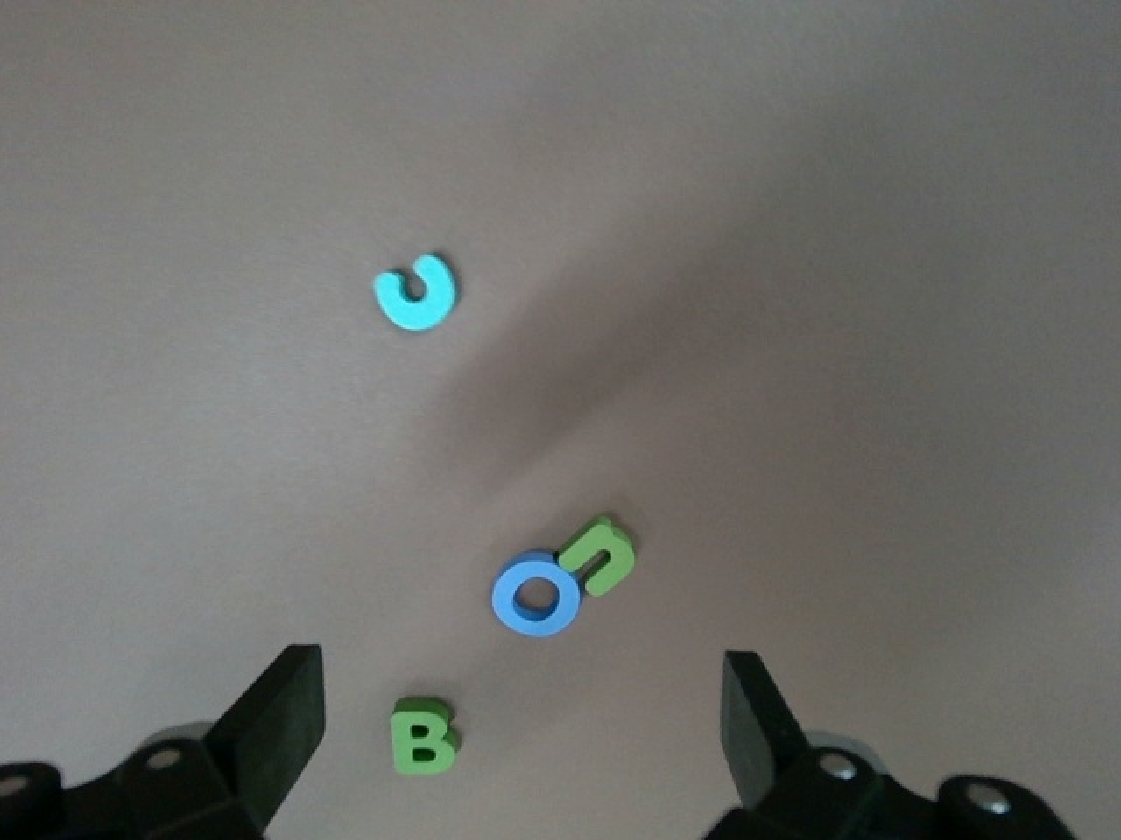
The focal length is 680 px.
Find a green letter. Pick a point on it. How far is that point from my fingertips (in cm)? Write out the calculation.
Where the fingertips would meet: at (523, 684), depth: about 16.4 cm
Green letter: at (426, 742), depth: about 27.5 cm
Forward = object depth - fingertip depth = 27.5 - 16.4 = 11.1 cm
Right of the fingertips: about -4.7 cm
Down from the fingertips: about 6.6 cm
Distance = sqrt(forward^2 + right^2 + down^2) = sqrt(11.1^2 + (-4.7)^2 + 6.6^2) = 13.7 cm
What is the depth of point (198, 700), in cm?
27.4
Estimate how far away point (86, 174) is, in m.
0.216
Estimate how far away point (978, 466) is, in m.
0.255
